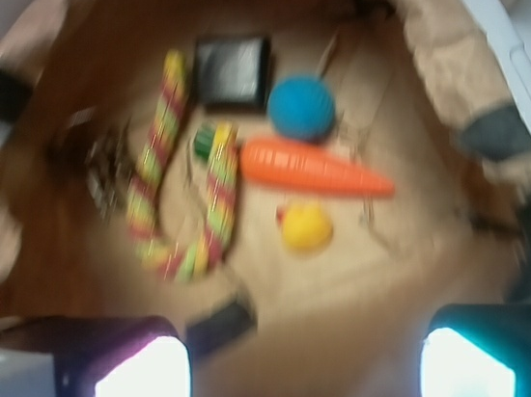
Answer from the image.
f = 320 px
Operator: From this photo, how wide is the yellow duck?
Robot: Something like 3.2 cm.
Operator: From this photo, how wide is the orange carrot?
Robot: Something like 2.6 cm.
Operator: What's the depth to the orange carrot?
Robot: Estimated at 19.6 cm.
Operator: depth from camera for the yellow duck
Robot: The camera is 19.6 cm from the yellow duck.
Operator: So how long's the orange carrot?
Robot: It's 9.8 cm long.
